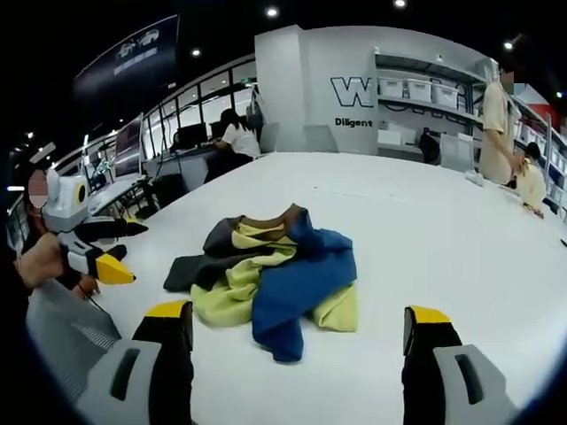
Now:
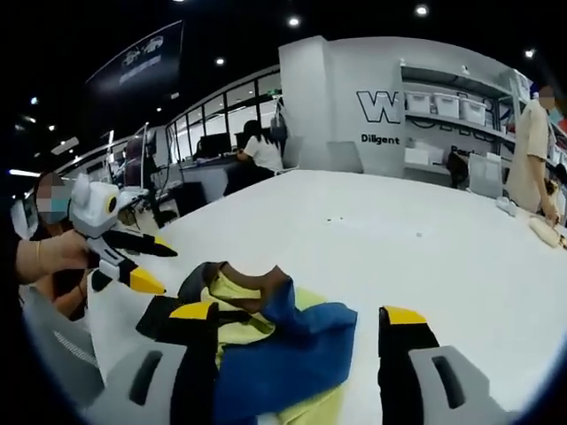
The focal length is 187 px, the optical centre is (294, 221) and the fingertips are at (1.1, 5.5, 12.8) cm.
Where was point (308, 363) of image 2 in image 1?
[327, 269]
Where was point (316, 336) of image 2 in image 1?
[327, 251]
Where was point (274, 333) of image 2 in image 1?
[296, 254]
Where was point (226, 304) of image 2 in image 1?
[253, 240]
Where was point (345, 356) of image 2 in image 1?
[351, 264]
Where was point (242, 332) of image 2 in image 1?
[271, 258]
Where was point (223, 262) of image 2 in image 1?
[241, 216]
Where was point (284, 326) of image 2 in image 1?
[305, 243]
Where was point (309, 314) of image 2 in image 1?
[322, 232]
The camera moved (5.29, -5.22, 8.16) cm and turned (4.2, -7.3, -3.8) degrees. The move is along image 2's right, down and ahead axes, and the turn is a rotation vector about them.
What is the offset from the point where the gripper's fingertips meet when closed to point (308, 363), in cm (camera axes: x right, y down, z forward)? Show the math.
Same point in image 1: (327, 269)
Lens distortion: too large to triangulate
Estimated depth ≈ 13.8 cm
Right of the camera ≈ 1.3 cm
Down from the camera ≈ 13.3 cm
From the fingertips = (right, down, depth) - fingertips = (1.3, 13.3, 13.8) - (1.1, 5.5, 12.8) = (0.2, 7.8, 1.0) cm
Would closing now pinch that exact spot? no
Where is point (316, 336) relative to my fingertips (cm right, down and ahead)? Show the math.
Same point in image 1: (327, 251)
Lens distortion: too large to triangulate
Estimated depth ≈ 16.6 cm
Right of the camera ≈ 2.3 cm
Down from the camera ≈ 11.8 cm
From the fingertips = (right, down, depth) - fingertips = (2.3, 11.8, 16.6) - (1.1, 5.5, 12.8) = (1.2, 6.3, 3.8) cm
Would closing now pinch that exact spot? no
